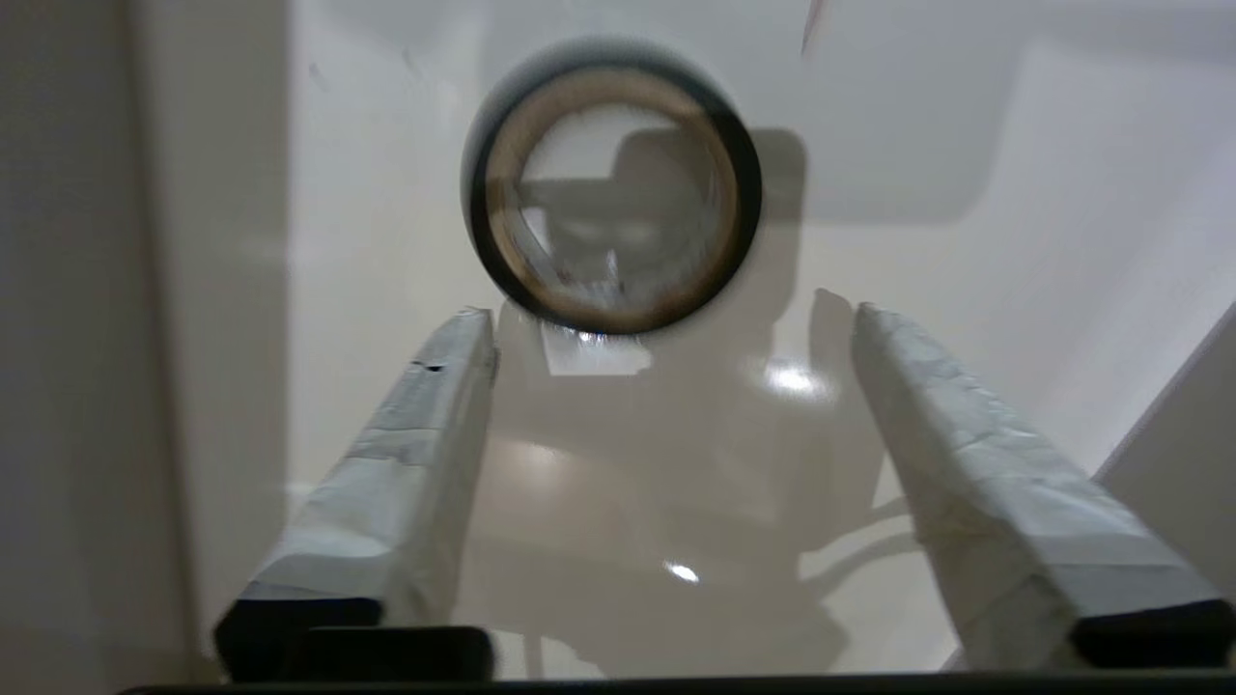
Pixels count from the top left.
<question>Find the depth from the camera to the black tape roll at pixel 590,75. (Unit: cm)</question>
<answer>14.1 cm</answer>
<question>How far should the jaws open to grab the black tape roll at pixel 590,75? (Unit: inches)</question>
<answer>2.7 in</answer>
